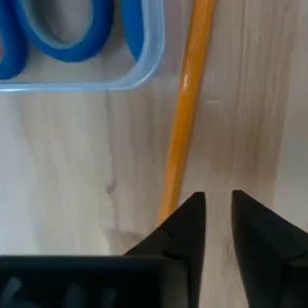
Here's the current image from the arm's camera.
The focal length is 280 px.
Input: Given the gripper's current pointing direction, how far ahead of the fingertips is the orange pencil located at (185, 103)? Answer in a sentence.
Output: The forward offset of the orange pencil located at (185, 103) from the gripper's fingertips along the approach axis is 1.9 cm.
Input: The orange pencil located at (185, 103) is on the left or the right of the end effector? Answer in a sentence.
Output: To grasp the orange pencil located at (185, 103), the jaws have to slide left.
